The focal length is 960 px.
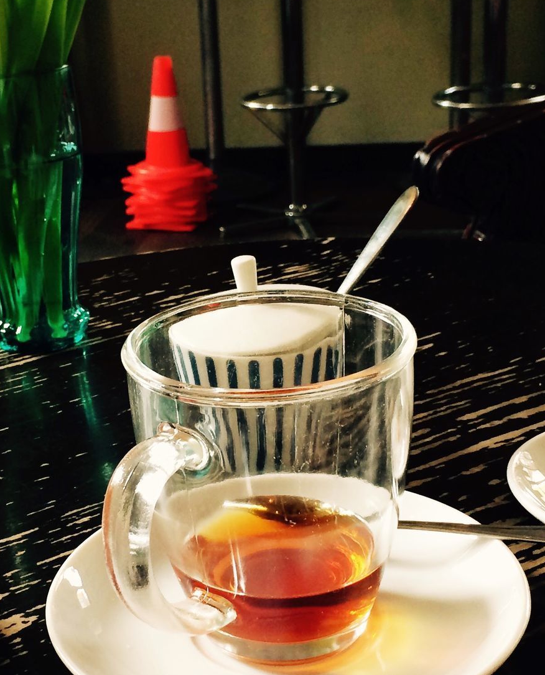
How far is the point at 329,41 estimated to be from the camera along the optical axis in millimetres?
3135

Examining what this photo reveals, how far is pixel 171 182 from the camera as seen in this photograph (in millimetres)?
2616

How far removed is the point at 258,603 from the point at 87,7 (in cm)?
312

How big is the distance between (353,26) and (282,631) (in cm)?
300

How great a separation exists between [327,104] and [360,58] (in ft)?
2.72

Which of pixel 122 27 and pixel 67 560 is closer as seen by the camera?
pixel 67 560

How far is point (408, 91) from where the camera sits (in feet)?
10.4

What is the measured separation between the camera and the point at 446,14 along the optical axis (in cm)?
306

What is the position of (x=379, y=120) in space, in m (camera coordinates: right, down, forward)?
(0.36, -0.73, 3.20)

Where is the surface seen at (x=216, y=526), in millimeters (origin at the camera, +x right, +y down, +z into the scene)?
(-21, 71, 360)

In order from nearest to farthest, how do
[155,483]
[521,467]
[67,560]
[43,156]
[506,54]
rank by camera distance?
[155,483], [67,560], [521,467], [43,156], [506,54]

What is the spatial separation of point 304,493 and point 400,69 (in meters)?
2.97

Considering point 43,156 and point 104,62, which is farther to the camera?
point 104,62

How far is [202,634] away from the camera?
1.11 feet

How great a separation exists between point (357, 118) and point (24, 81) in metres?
2.67

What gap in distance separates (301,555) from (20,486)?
0.20m

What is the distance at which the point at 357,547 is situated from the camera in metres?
0.36

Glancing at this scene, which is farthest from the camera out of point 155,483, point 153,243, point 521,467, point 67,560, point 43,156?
point 153,243

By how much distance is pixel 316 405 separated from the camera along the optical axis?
335 mm

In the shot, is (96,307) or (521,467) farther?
(96,307)

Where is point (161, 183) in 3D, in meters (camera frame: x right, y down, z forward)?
(-0.30, -0.42, 2.62)

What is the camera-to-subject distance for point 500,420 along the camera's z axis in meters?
0.54

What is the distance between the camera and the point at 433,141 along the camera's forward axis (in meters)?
1.17
